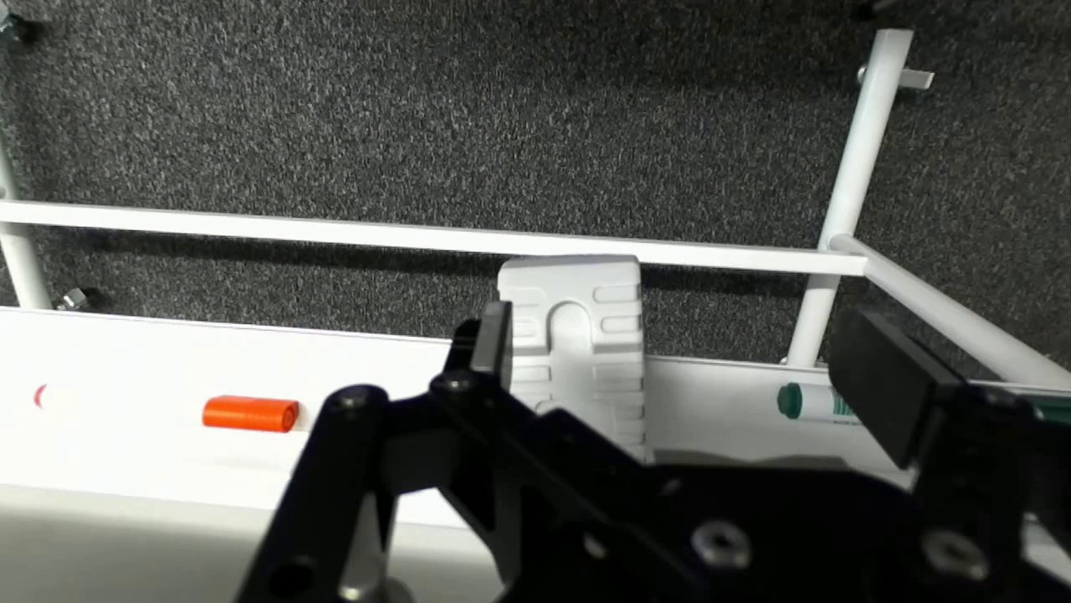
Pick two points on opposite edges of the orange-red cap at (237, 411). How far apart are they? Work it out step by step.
True span ~ 4.5 cm
Edges: (203, 409), (296, 417)
Apparent span = sqrt((296 - 203)**2 + (417 - 409)**2) = 93 px
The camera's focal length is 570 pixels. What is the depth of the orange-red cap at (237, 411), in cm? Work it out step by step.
Depth = focal length * true span / apparent span = 570 * 4.5 / 93 = 27.6 cm
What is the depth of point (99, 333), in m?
0.301
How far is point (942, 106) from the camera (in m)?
0.822
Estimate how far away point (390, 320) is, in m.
1.027
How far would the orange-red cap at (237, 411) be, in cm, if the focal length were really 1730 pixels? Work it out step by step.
Depth = focal length * true span / apparent span = 1730 * 4.5 / 93 = 83.7 cm
